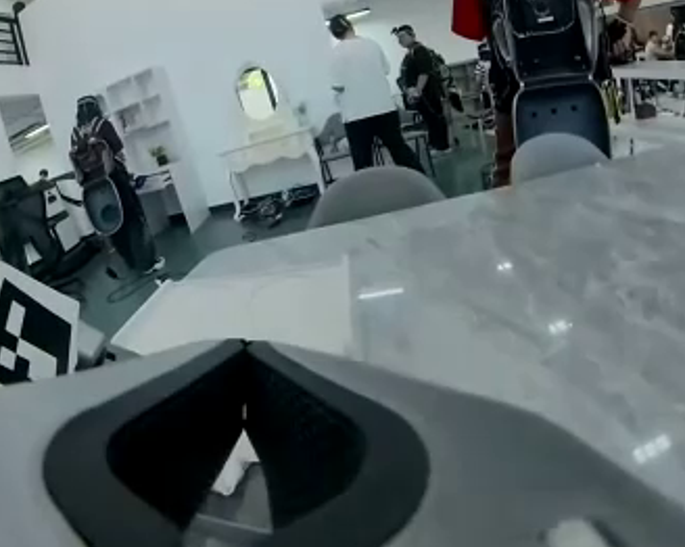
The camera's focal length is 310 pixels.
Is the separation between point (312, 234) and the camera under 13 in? no
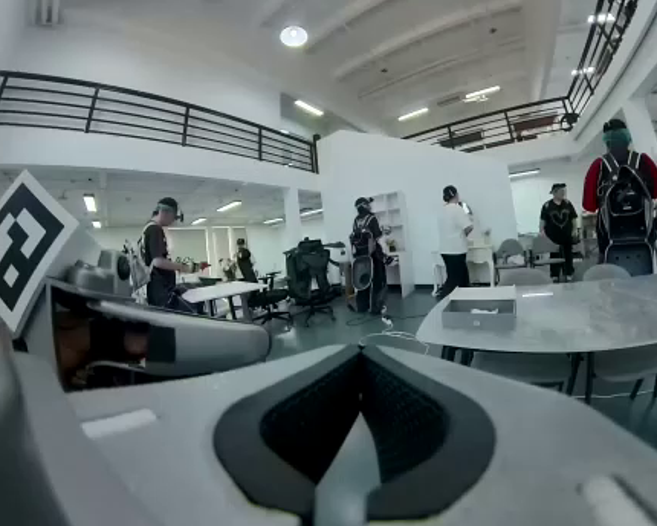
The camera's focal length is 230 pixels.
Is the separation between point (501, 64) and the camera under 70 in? no
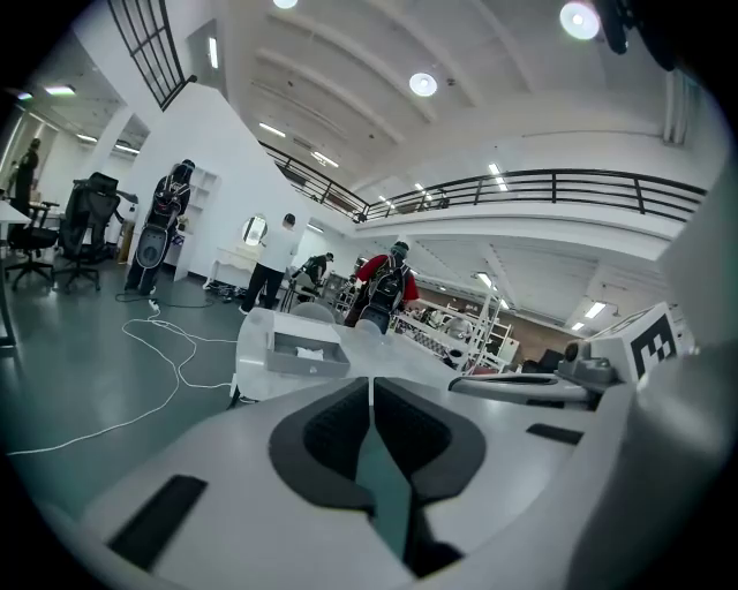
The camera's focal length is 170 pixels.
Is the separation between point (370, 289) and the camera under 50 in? no
